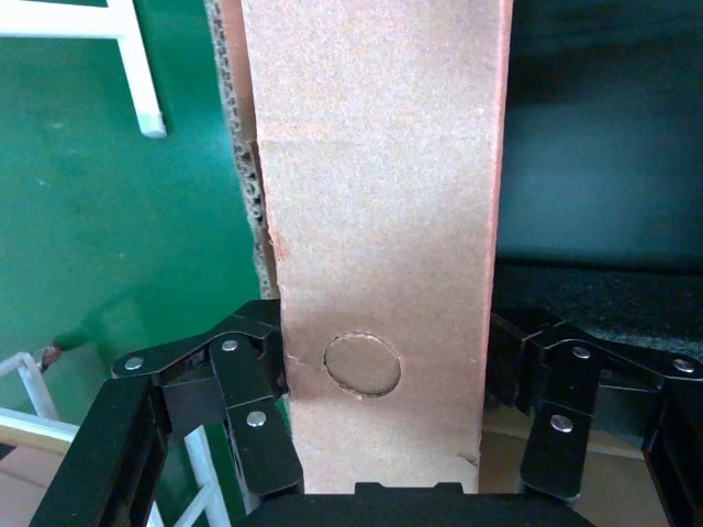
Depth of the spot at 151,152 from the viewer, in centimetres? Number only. 109.7
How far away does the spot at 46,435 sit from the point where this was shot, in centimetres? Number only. 121.0
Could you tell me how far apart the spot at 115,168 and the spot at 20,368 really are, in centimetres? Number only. 94.0
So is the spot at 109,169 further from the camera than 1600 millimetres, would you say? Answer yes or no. no
